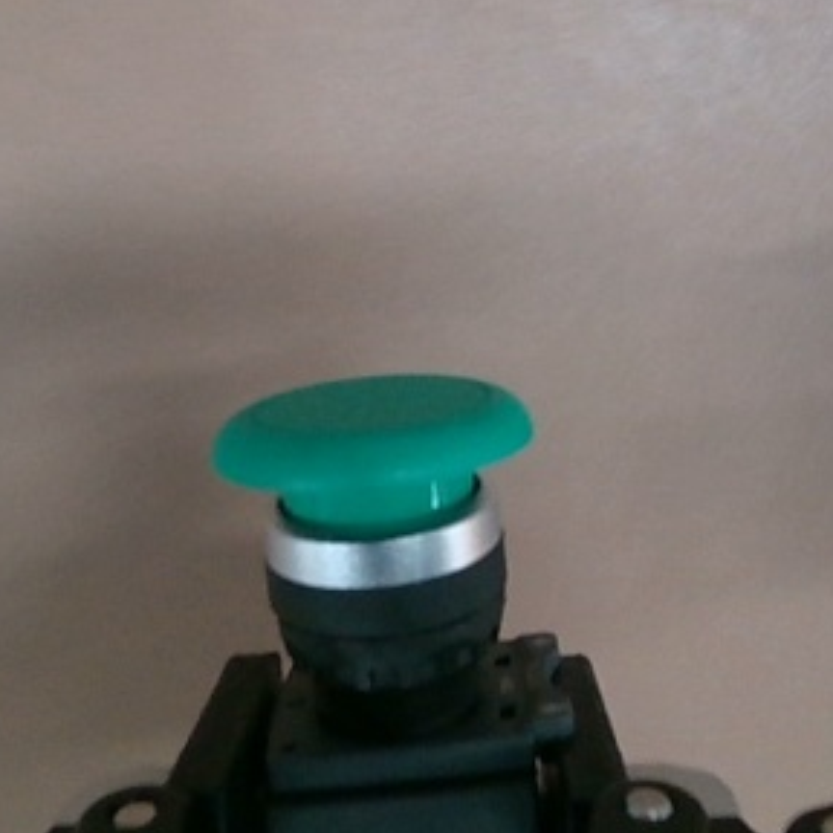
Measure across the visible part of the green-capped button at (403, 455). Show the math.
Physical size ≈ 3.6 cm
Edge pixels: (218, 469), (521, 447)
Apparent size = √((521 − 218)² + (469 − 447)²) = 304 px
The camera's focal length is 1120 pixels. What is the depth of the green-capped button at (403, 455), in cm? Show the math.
Distance from the camera = focal length × physical size / apparent size = 1120 × 3.6 / 304 = 13.3 cm
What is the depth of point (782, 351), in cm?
25.7
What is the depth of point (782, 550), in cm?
26.3
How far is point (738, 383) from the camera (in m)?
0.257
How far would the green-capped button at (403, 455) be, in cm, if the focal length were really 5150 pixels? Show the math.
Distance from the camera = focal length × physical size / apparent size = 5150 × 3.6 / 304 = 61.0 cm
